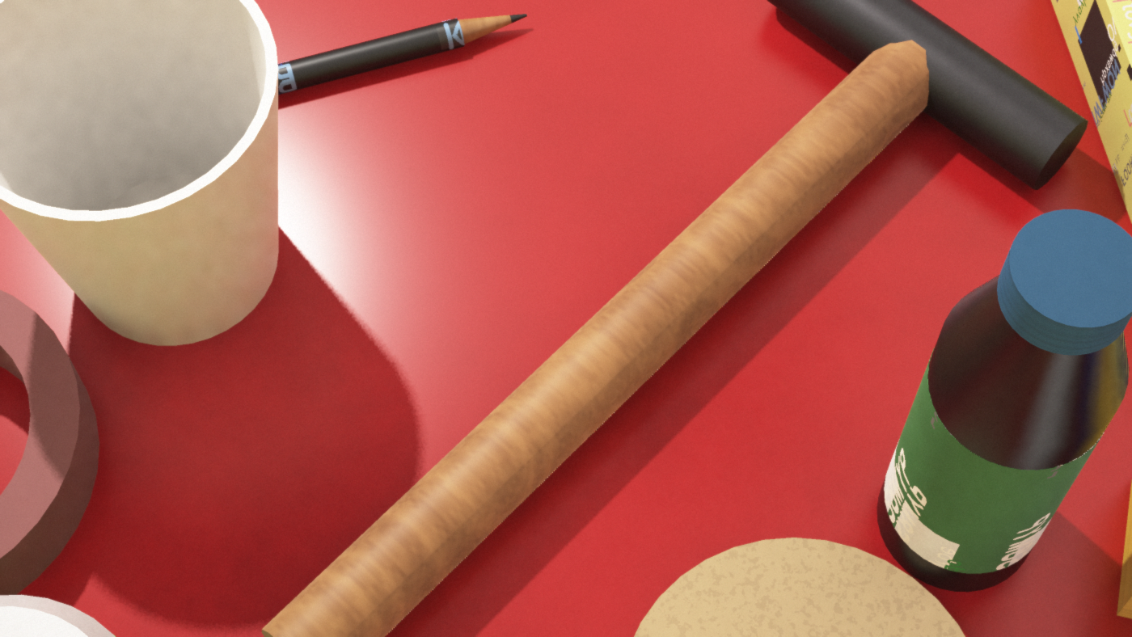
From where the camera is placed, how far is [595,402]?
516mm

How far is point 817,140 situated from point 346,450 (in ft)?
0.563

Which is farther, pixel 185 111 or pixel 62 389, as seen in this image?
pixel 185 111

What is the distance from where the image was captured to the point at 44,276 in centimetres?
56.1

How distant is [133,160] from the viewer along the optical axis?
1.851 ft

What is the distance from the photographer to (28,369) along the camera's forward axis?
1.703 feet

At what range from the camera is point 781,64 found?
23.59 inches

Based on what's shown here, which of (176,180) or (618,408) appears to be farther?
(176,180)

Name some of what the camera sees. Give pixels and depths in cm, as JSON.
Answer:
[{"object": "bottle", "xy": [1011, 404], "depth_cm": 41.7}, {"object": "cup", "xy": [139, 140], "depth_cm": 55.9}]

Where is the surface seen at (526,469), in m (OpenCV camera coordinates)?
(-0.011, 0.042, 0.507)

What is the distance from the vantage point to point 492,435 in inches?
19.98

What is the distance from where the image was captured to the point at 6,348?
1.714ft

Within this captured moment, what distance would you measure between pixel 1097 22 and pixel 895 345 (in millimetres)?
125

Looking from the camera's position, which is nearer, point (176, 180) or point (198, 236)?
point (198, 236)

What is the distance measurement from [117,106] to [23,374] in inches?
3.43

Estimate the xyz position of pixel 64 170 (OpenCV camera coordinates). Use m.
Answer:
(-0.151, -0.045, 0.543)

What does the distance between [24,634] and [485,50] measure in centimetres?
28.6

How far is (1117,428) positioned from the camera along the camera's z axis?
53.5 centimetres
